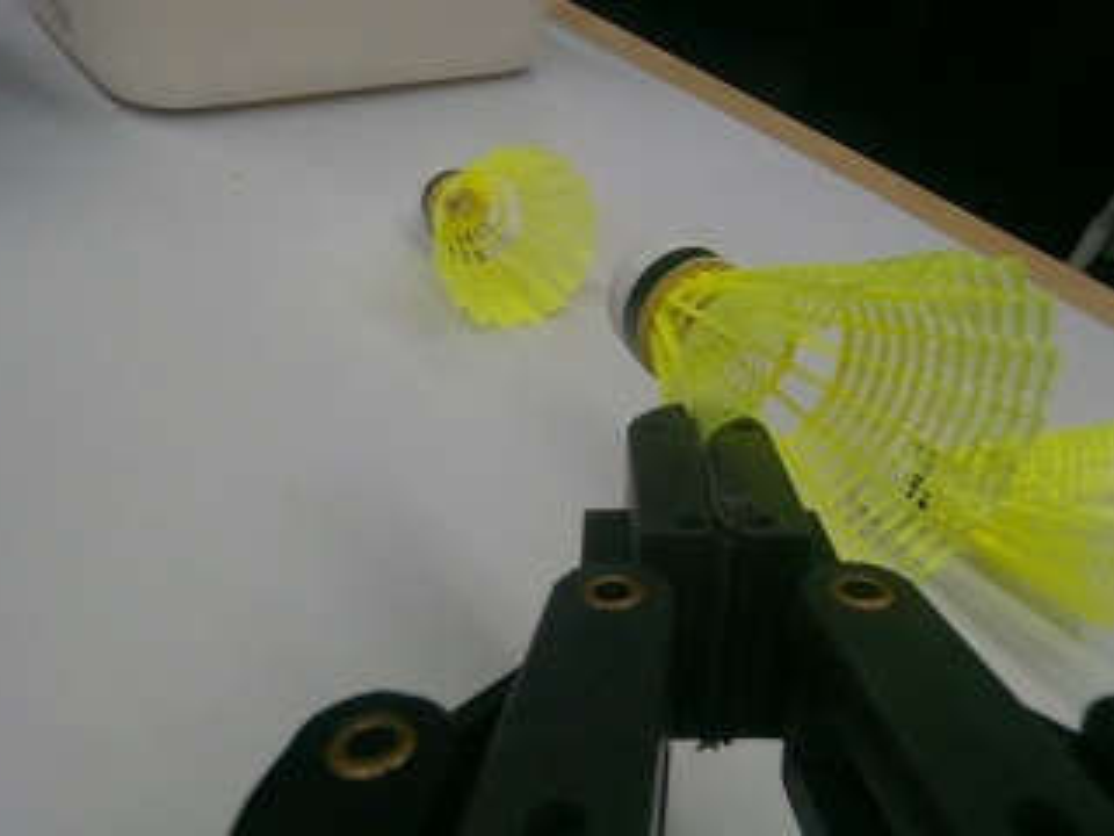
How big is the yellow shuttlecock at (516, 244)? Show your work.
Physical size ≈ 6.3 cm
Endpoints: (497, 150), (532, 321)
Size in the image = sqrt((532 - 497)^2 + (321 - 150)^2) = 175 px
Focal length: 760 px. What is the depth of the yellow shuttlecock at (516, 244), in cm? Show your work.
Depth = focal length * physical size / size in the image = 760 * 6.3 / 175 = 27.4 cm
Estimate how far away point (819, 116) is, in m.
1.519
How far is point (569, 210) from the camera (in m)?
0.286
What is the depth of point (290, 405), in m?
0.233
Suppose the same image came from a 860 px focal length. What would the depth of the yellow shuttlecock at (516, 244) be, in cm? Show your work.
Depth = focal length * physical size / size in the image = 860 * 6.3 / 175 = 31.0 cm
